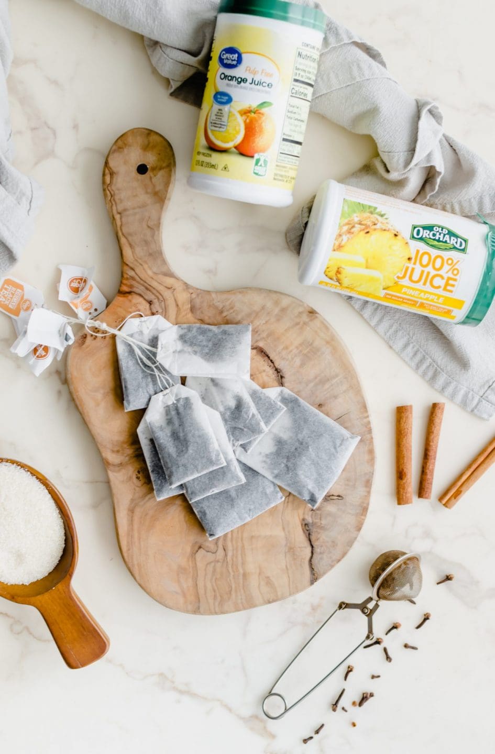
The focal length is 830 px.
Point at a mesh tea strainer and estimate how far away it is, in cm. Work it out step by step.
Position in the image: (386, 587)
Edge pixels: (265, 714), (416, 554)
Size in pixels = √((416 - 265)² + (714 - 554)²) = 220 px
Real size ≈ 14.8 cm
Depth = focal length × real size / size in pixels = 830 × 14.8 / 220 = 55.8 cm
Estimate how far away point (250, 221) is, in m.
0.554
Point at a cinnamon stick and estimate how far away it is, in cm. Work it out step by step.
Position in the image: (431, 450)
Edge pixels: (423, 498), (438, 403)
Size in pixels = √((438 - 423)² + (498 - 403)²) = 96 px
Real size ≈ 6.6 cm
Depth = focal length × real size / size in pixels = 830 × 6.6 / 96 = 57.1 cm
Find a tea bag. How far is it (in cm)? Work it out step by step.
Position in the image: (300, 449)
Edge pixels: (267, 389), (330, 486)
Size in pixels = √((330 - 267)² + (486 - 389)²) = 116 px
Real size ≈ 7.6 cm
Depth = focal length × real size / size in pixels = 830 × 7.6 / 116 = 54.4 cm
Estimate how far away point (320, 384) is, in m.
0.550
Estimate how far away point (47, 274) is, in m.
0.548
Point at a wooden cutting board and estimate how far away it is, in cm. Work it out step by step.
Position in the image: (275, 362)
Edge pixels: (132, 132), (268, 599)
Size in pixels = √((268 - 132)² + (599 - 132)²) = 486 px
Real size ≈ 32.4 cm
Depth = focal length × real size / size in pixels = 830 × 32.4 / 486 = 55.3 cm
